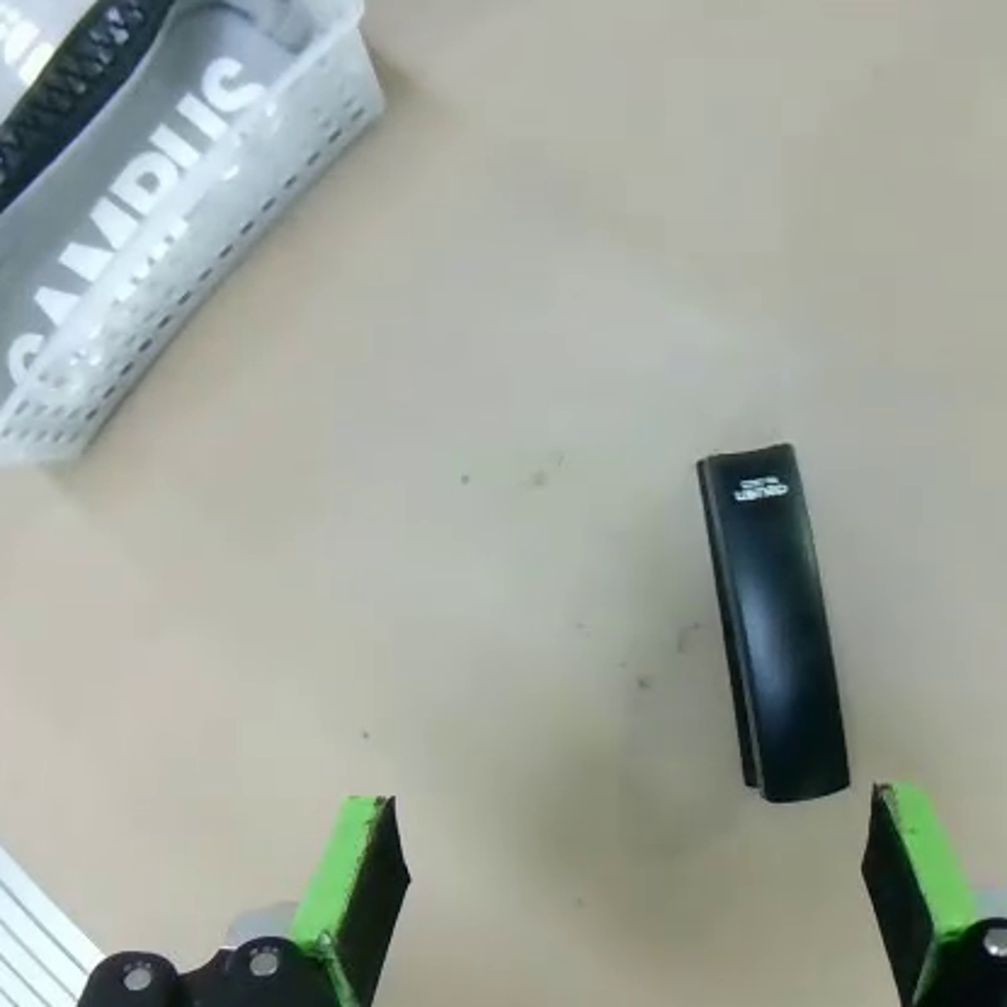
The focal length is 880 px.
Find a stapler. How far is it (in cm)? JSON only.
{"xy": [775, 622], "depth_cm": 26.4}
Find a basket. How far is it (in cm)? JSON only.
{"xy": [272, 146], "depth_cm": 27.3}
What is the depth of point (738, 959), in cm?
31.1
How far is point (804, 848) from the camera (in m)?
0.308
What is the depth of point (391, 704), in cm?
31.6
